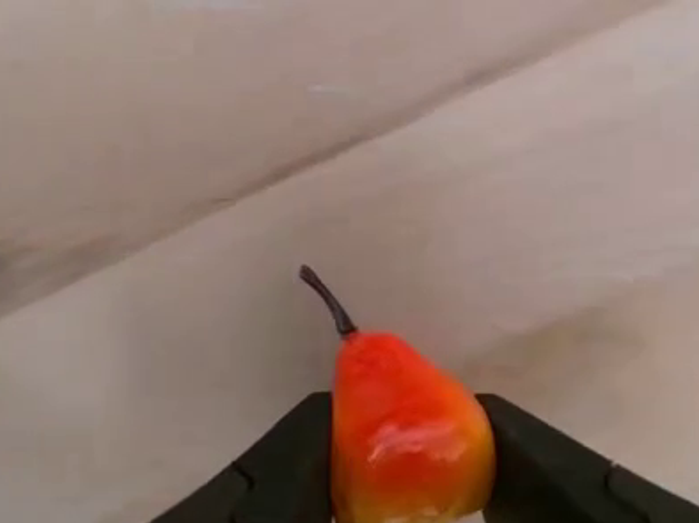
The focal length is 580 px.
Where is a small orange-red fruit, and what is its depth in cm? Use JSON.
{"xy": [401, 435], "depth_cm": 8.5}
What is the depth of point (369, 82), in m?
0.109
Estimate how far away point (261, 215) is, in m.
0.114
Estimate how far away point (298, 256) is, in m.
0.116
